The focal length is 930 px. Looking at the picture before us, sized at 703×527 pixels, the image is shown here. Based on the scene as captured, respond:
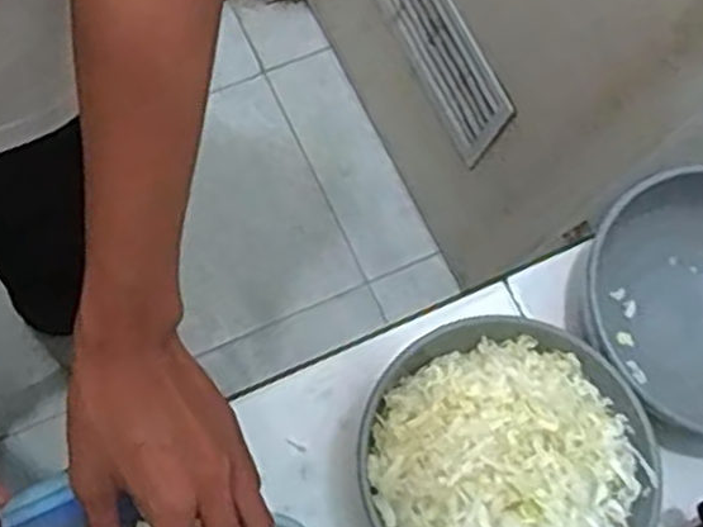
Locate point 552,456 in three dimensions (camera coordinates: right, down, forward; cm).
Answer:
(11.1, 10.9, 54.7)

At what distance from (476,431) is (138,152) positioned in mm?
251

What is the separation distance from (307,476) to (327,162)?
3.232 ft

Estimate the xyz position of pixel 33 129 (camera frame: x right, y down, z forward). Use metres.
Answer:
(-0.181, -0.076, 0.509)

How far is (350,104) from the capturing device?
155.6cm

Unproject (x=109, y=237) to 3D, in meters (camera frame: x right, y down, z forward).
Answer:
(-0.114, -0.012, 0.424)

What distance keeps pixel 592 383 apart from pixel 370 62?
983 mm

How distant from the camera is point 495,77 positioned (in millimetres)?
1093

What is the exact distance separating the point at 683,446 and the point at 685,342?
2.62 inches

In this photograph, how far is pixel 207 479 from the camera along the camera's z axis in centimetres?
46.1

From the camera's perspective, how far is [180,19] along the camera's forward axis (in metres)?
0.37

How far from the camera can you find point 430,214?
1.49 m

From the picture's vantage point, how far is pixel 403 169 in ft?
4.95

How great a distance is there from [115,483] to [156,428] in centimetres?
3.8

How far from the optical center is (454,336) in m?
0.56

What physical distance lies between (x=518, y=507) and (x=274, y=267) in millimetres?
966

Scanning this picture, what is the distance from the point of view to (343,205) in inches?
59.27

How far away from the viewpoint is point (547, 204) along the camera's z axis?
1.10 meters
